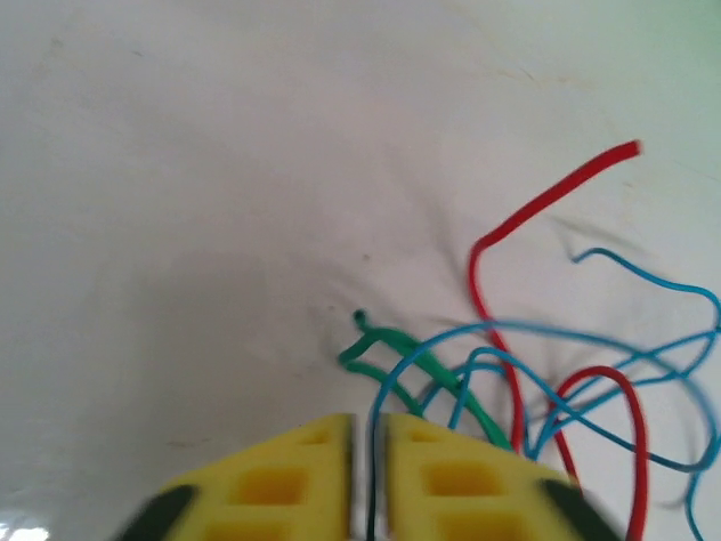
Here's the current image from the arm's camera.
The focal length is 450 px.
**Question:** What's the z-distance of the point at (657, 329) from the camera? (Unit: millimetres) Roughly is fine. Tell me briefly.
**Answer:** 154 millimetres or so.

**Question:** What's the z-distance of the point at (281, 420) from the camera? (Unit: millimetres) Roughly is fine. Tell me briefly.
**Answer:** 110 millimetres or so.

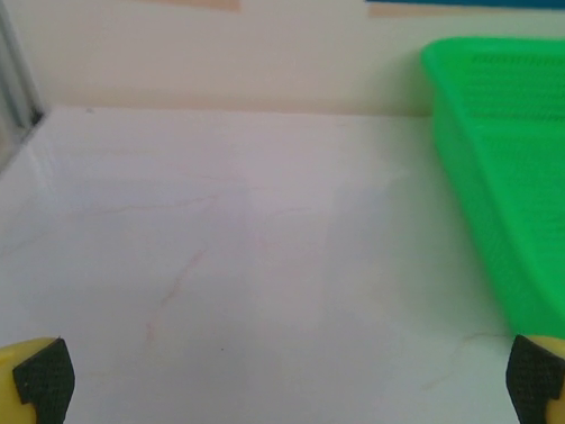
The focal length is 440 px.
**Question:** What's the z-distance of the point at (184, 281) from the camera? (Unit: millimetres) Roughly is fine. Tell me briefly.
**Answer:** 338 millimetres or so.

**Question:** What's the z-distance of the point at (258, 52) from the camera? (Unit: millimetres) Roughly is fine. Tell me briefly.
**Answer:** 482 millimetres or so.

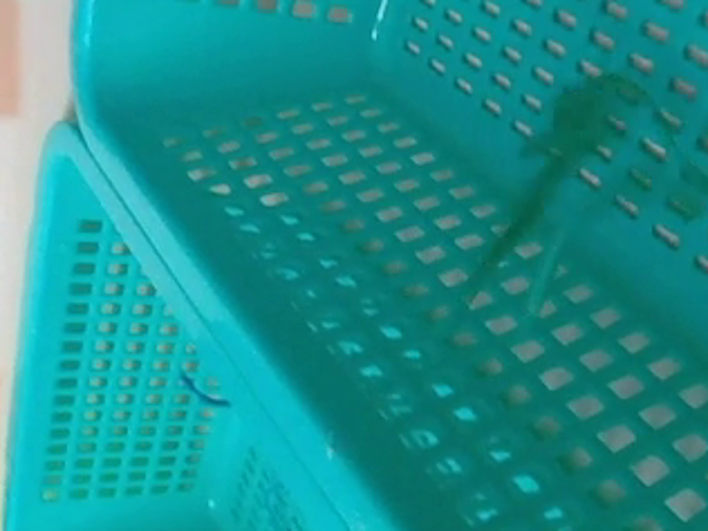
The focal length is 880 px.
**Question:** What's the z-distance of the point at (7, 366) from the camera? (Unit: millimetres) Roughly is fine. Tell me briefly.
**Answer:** 410 millimetres or so.

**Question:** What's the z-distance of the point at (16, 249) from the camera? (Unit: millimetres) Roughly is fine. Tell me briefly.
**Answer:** 376 millimetres or so.

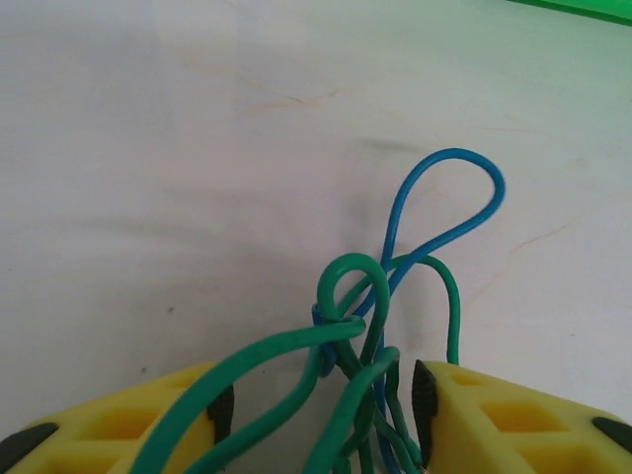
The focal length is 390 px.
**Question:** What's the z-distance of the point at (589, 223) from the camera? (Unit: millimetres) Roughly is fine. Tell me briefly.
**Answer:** 149 millimetres or so.

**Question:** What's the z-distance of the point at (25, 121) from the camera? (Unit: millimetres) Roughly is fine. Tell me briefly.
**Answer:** 112 millimetres or so.

